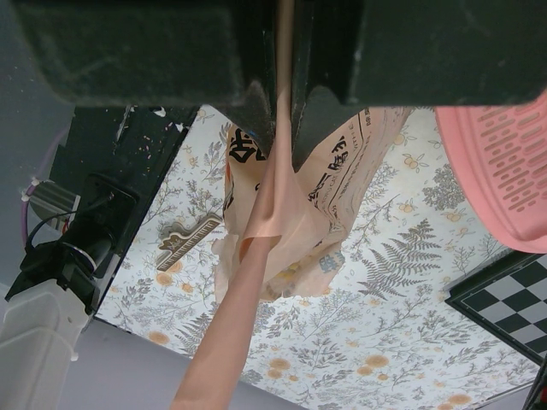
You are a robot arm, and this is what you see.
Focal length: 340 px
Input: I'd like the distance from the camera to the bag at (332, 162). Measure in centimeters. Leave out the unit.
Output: 16.1
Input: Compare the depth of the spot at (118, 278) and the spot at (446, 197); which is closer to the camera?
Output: spot at (446, 197)
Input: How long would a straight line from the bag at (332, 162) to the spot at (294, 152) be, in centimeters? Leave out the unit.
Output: 4.4
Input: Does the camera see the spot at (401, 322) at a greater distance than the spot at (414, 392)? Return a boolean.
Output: False
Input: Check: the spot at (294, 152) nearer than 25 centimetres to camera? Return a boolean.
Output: True
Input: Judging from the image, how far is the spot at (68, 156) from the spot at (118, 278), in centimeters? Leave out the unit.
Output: 22.2
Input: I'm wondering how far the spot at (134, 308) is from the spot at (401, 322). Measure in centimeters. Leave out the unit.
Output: 45.8
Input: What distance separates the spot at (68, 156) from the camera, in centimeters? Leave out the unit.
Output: 42.3
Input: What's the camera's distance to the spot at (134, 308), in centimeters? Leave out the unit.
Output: 59.5
